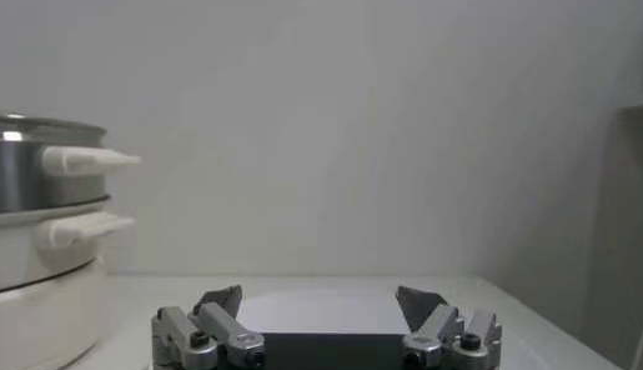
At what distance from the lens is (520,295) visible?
2.205 ft

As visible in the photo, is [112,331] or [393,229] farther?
[393,229]

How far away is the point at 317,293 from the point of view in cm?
47.5

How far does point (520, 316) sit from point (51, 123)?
0.528 metres

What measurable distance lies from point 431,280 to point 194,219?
0.391 m

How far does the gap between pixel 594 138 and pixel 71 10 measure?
847 mm

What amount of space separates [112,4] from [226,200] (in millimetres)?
357

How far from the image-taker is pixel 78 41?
639 millimetres

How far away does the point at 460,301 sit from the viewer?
54.6 centimetres

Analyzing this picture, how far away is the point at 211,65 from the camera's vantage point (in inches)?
25.28

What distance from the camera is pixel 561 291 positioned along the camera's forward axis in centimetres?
67.3

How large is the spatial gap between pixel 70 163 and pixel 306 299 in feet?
0.913

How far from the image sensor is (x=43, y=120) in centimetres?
31.0

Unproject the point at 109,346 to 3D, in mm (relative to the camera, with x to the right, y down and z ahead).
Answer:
(-209, 159, 385)

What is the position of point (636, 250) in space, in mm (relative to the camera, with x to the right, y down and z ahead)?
(499, 105, 666)

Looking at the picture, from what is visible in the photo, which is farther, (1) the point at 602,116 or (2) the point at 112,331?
(1) the point at 602,116

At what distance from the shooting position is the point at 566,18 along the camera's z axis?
641 mm

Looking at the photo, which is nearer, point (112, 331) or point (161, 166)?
point (112, 331)

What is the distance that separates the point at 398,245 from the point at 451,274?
97 millimetres

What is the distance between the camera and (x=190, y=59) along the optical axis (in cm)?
64.2

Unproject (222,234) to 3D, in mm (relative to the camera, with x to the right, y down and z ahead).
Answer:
(-162, 81, 658)
